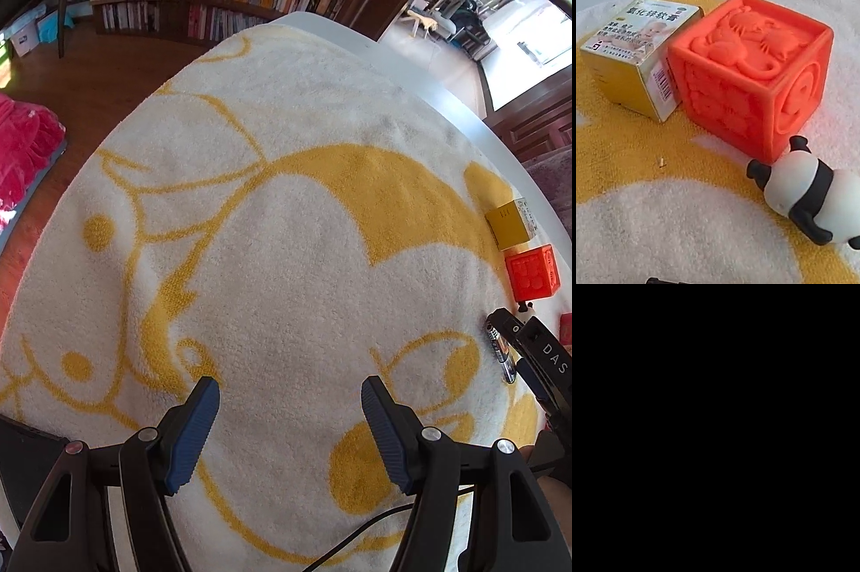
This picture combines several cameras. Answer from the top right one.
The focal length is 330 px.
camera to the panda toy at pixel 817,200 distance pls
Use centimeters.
~11.7 centimeters
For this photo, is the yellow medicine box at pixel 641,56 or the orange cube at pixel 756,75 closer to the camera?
the orange cube
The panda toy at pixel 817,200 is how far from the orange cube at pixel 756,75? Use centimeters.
~5.2 centimeters
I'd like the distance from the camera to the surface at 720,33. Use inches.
~5.4 inches
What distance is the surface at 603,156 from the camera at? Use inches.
~6.7 inches
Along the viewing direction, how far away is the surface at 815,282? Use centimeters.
~12.2 centimeters
